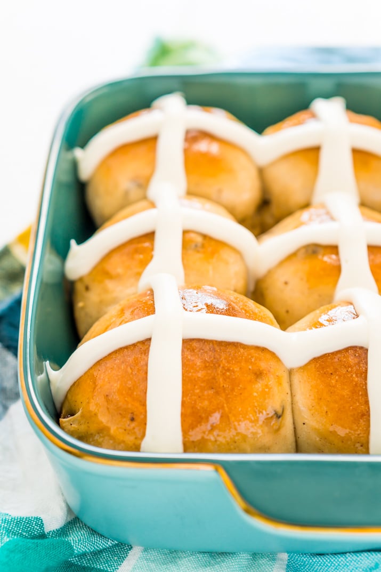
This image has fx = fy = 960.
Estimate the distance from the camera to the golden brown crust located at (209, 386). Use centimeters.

30 cm

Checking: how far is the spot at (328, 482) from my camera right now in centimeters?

27 cm

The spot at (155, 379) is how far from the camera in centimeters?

30 cm

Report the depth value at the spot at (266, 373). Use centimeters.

31 cm

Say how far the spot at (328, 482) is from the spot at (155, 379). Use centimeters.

6 cm

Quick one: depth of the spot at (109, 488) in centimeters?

28 cm

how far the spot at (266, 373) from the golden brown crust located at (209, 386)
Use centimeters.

2 cm

